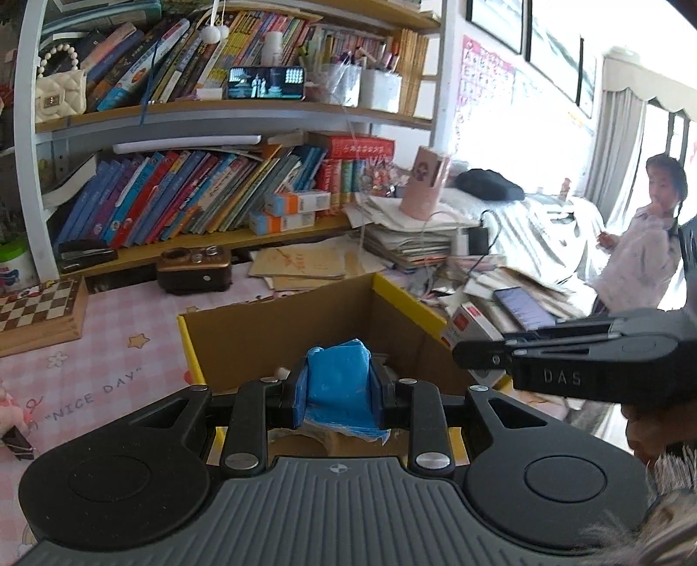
Can you tell how much farther the camera is from point <416, 125> than from point <447, 458>?
[A] 72.7cm
[B] 117.5cm
[C] 45.0cm
[D] 189.9cm
A
Can you tell how much farther the camera is from point <597, 192> than from point <220, 374>?
[A] 360.4cm
[B] 590.3cm
[C] 220.0cm
[D] 134.3cm
C
Can you tell how much farther the camera is from point <84, 208> than from point <333, 442>?
[A] 33.1cm
[B] 20.7cm
B
Compute the depth of point <436, 439> in camera coordinates.
[A] 3.1cm
[B] 14.7cm
[C] 32.0cm
[D] 6.7cm
D
